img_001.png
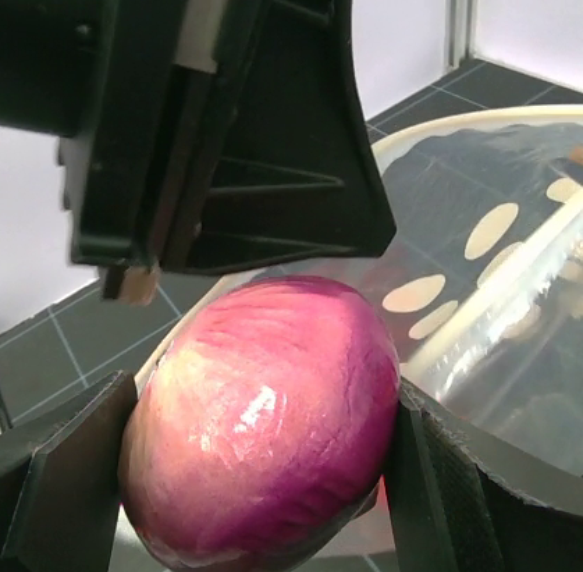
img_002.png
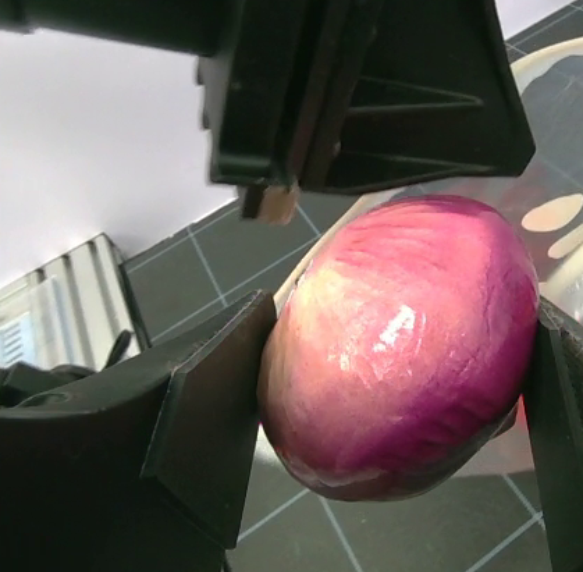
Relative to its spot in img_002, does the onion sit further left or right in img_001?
Left.
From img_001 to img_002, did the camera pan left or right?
Left.
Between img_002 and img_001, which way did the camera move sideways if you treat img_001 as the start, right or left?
Left.
